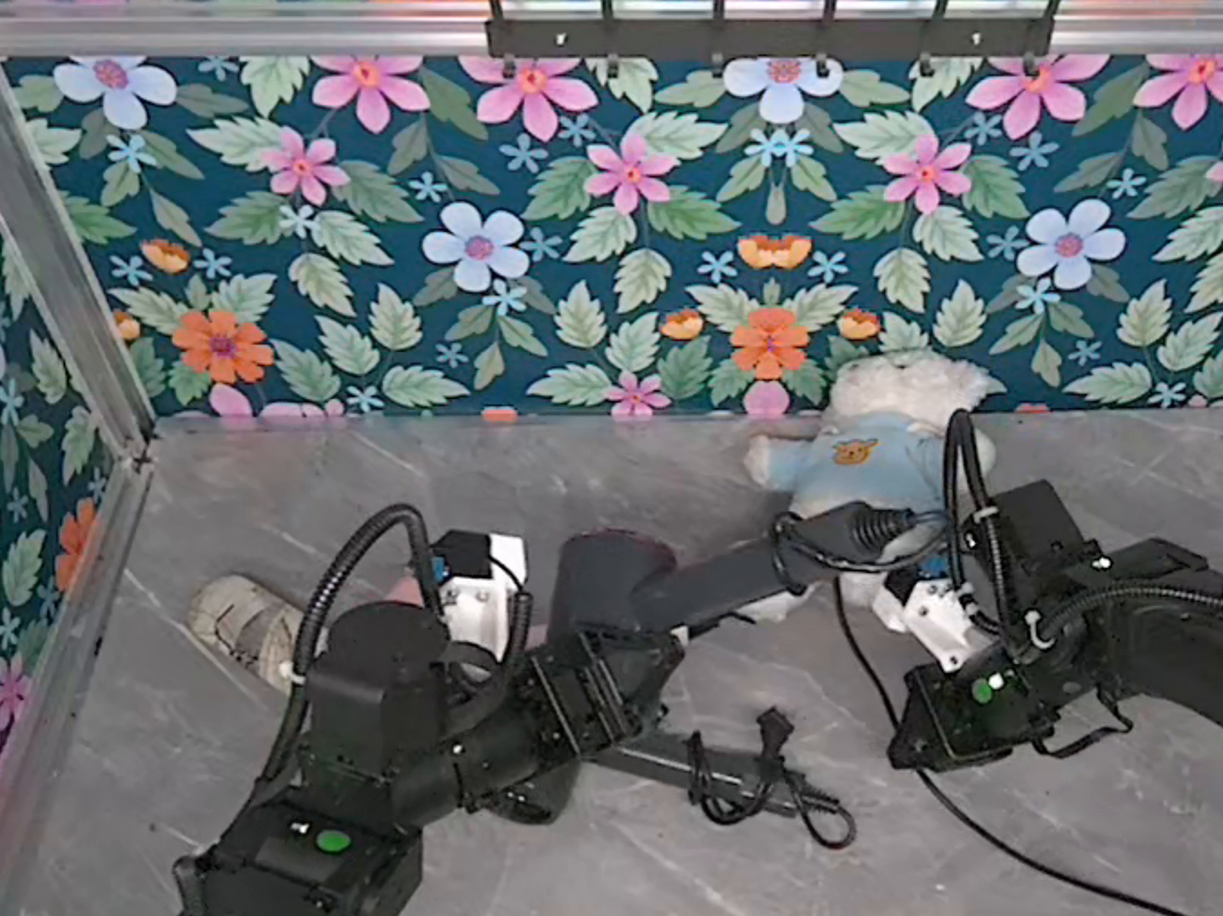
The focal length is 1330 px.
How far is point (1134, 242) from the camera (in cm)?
111.4
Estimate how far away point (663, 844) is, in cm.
96.4
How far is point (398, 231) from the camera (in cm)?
110.8
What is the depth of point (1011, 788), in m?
0.99
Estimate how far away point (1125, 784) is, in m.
0.99
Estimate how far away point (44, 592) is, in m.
1.14
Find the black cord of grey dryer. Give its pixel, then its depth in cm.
(828, 822), 96.1 cm
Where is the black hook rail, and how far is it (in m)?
(717, 40), 0.922 m
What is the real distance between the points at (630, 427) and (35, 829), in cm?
59.6
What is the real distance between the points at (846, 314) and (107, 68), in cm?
62.1
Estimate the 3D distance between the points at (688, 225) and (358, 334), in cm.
31.7
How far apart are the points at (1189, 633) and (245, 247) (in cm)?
82.8
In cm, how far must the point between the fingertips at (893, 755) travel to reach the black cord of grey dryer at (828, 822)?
7.0
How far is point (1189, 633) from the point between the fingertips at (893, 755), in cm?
32.5
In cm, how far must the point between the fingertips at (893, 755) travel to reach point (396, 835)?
41.1
